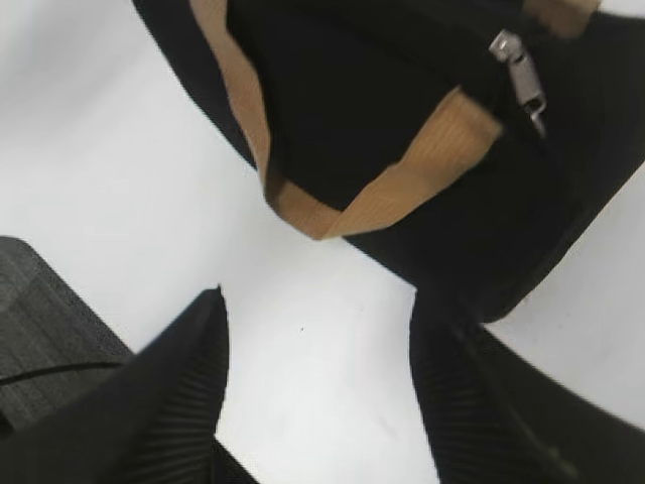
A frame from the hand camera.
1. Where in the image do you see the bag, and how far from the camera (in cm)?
(403,61), 18.9 centimeters
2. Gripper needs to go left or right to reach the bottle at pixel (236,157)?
I don't see any bottle in this image.
